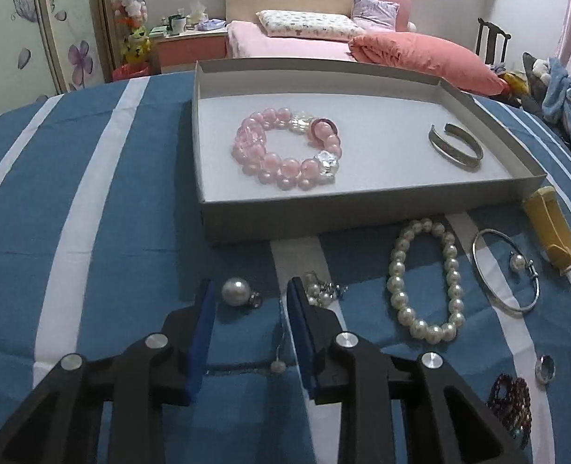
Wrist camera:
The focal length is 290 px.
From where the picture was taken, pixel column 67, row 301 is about 118 mm away.
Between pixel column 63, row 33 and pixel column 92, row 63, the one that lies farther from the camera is pixel column 92, row 63.
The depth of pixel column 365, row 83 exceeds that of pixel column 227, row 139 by 87 mm.
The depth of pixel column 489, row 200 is 193 mm.
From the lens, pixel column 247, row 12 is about 1562 mm away.
